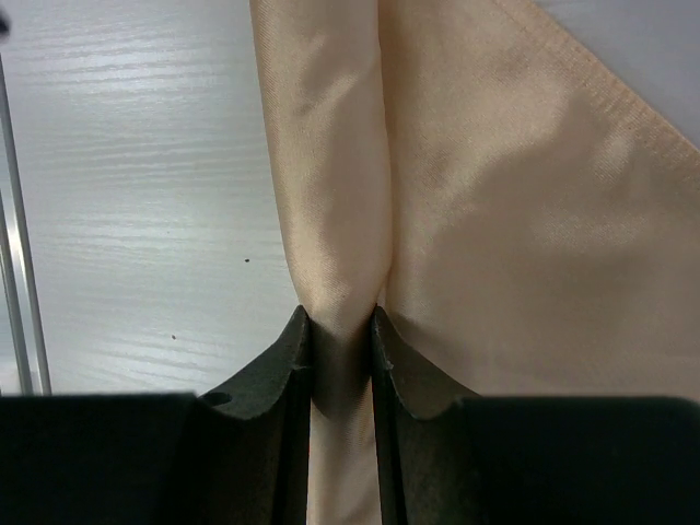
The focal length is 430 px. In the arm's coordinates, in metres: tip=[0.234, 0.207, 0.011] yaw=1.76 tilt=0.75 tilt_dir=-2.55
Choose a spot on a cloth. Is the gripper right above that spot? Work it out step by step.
Cloth: at (475, 181)
Spot straight below the gripper: (342, 323)
Offset right in the image: about 0.042 m
Offset up in the image: about 0.049 m
Image right, in the arm's axes = (cos(yaw), sin(yaw)) = (cos(1.76), sin(1.76)) = (-0.188, 0.982)
Image up, in the arm's axes = (-sin(yaw), cos(yaw)) = (-0.982, -0.188)
Move = offset right * image right + offset up * image up = 0.042 * (-0.188, 0.982) + 0.049 * (-0.982, -0.188) = (-0.056, 0.032) m
New position = tip + move = (0.234, 0.207) + (-0.056, 0.032) = (0.178, 0.239) m
Distance to move = sqrt((-0.056)^2 + 0.032^2) = 0.064 m
Lined up (within 0.02 m)? 0.064 >= 0.02, so no
